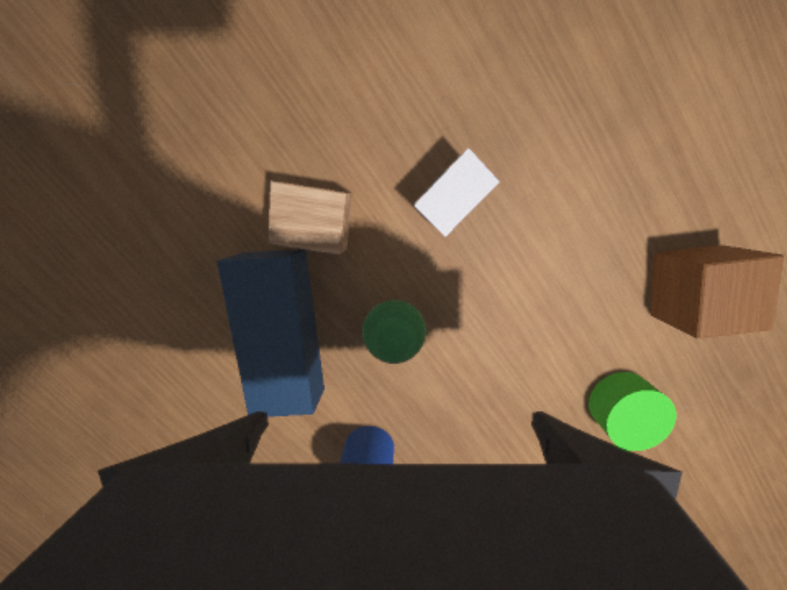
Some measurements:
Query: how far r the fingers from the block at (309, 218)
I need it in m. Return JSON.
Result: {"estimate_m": 0.112}
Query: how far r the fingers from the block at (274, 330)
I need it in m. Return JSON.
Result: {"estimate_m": 0.094}
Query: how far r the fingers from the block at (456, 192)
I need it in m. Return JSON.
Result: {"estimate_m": 0.110}
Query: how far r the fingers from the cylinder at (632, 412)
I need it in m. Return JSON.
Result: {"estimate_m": 0.162}
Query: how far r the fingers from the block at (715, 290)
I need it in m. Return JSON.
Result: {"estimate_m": 0.175}
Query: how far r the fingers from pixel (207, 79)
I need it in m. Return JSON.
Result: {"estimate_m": 0.202}
